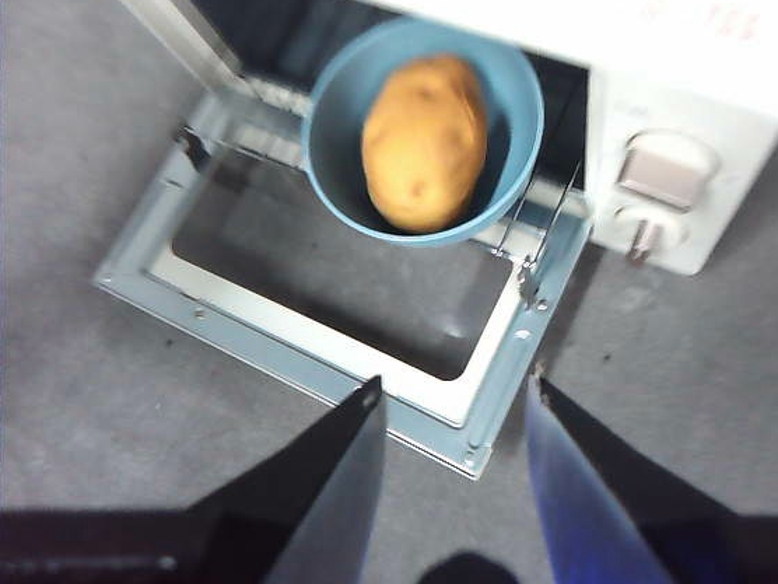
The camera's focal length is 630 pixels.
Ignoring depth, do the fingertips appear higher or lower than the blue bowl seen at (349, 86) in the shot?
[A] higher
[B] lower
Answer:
[B] lower
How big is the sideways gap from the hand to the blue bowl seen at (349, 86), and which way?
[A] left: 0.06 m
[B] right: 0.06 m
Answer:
[A] left: 0.06 m
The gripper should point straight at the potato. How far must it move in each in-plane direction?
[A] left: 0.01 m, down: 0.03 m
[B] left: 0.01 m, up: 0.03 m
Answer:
[B] left: 0.01 m, up: 0.03 m
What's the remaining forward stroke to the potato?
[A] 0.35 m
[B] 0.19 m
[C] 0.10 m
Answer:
[B] 0.19 m
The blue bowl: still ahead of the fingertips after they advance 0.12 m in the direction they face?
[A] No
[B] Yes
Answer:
[B] Yes
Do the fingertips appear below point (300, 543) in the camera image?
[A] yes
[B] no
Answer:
[B] no
